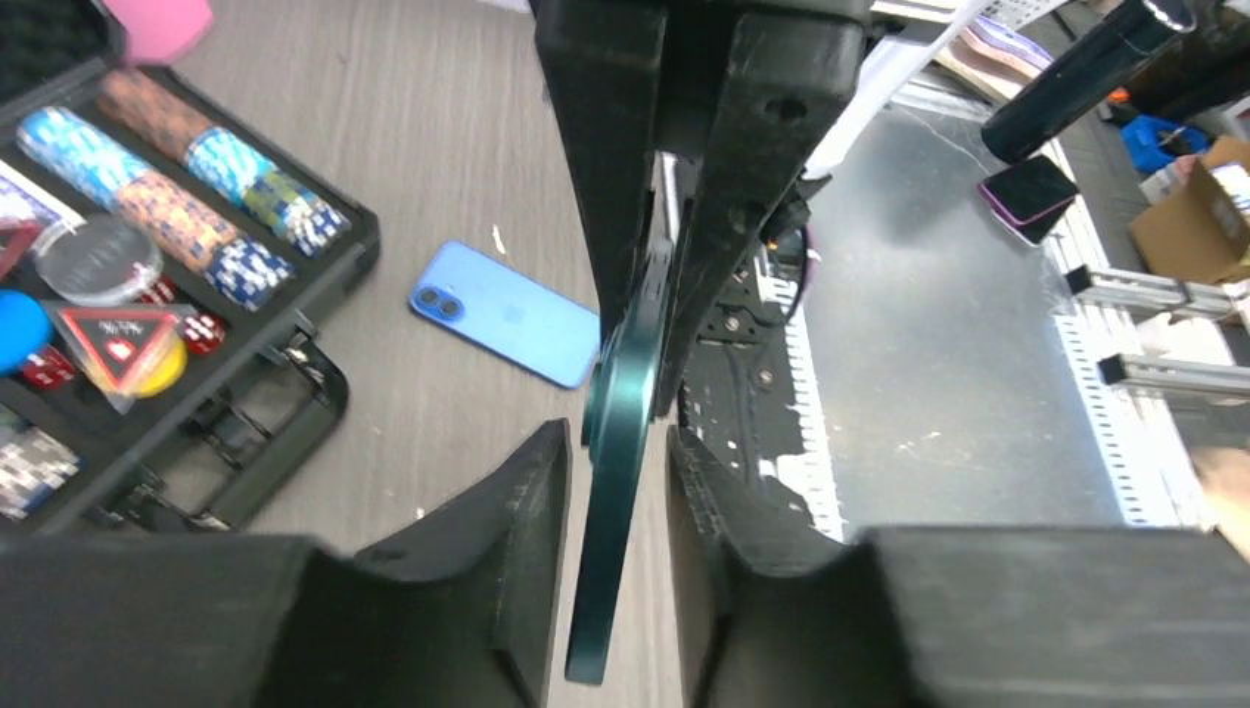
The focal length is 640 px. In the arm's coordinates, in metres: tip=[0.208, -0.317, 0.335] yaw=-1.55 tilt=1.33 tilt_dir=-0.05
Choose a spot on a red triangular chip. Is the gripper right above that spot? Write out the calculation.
Red triangular chip: at (118, 332)
Going straight down, the gripper lands at: (611, 434)
Error right in the picture ≈ -0.230 m
Error up in the picture ≈ 0.125 m
Picture right, in the arm's axes = (cos(yaw), sin(yaw)) = (cos(-1.55), sin(-1.55)) = (0.021, -1.000)
Picture up, in the arm's axes = (-sin(yaw), cos(yaw)) = (1.000, 0.021)
Move = error right × picture right + error up × picture up = -0.230 × (0.021, -1.000) + 0.125 × (1.000, 0.021) = (0.120, 0.233) m
Target = tip + move = (0.208, -0.317) + (0.120, 0.233) = (0.328, -0.084) m
Length of the move = √(0.120² + 0.233²) = 0.262 m
Lined up (within 0.02 m)? 0.262 ≥ 0.02, so no
